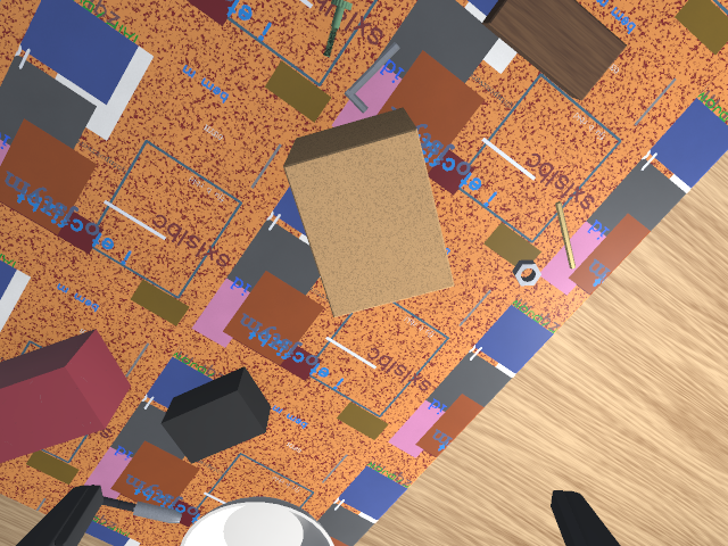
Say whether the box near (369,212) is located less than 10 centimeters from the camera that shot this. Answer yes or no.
no
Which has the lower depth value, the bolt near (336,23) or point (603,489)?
the bolt near (336,23)
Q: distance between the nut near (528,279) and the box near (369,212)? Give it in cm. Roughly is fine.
16 centimeters
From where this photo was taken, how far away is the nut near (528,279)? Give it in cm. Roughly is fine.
42 centimeters
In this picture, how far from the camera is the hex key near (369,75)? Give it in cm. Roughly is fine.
36 centimeters
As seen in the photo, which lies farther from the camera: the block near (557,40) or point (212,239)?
point (212,239)
